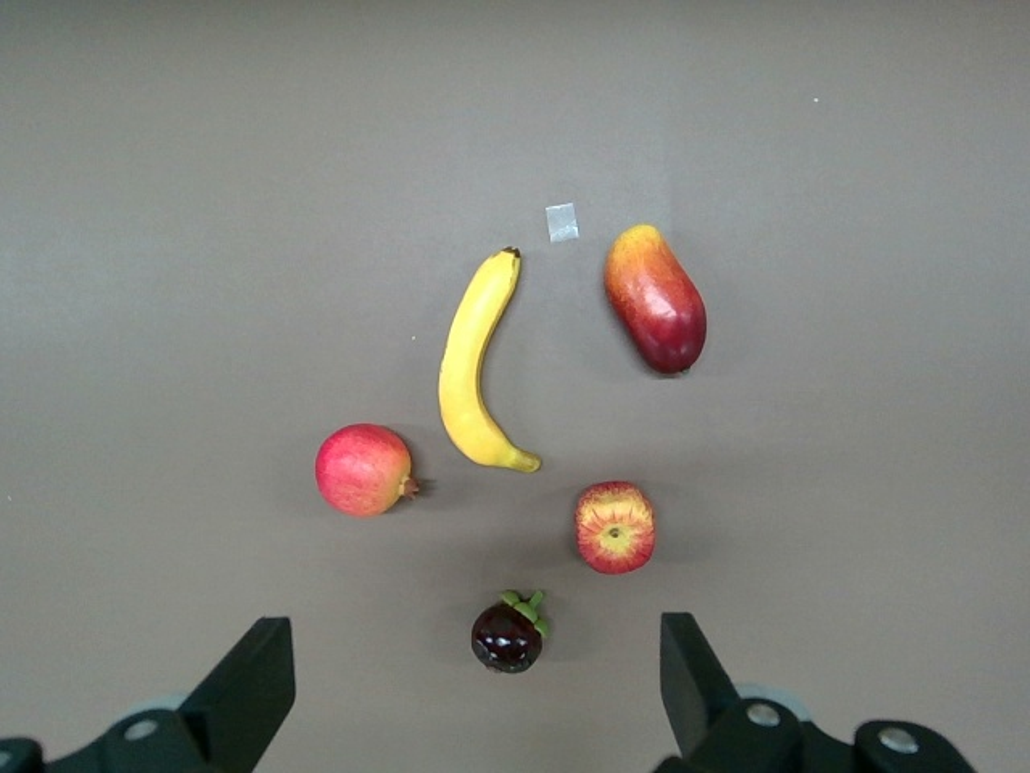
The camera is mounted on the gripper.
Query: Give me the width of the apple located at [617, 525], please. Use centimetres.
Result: 6.4 centimetres
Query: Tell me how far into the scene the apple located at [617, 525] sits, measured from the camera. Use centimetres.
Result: 49.0 centimetres
